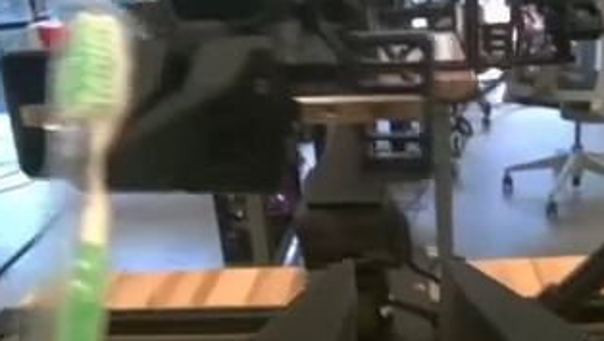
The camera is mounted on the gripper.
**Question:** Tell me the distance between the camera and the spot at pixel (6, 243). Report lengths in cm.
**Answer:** The estimated depth of the spot at pixel (6, 243) from the camera is 308.7 centimetres.

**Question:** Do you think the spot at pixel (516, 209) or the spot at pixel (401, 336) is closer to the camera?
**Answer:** In this photo, of the spot at pixel (516, 209) and the spot at pixel (401, 336), the one closer to the camera is the spot at pixel (401, 336).

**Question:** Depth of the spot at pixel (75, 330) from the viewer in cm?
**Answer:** The distance from the camera to the spot at pixel (75, 330) is 16.0 centimetres.

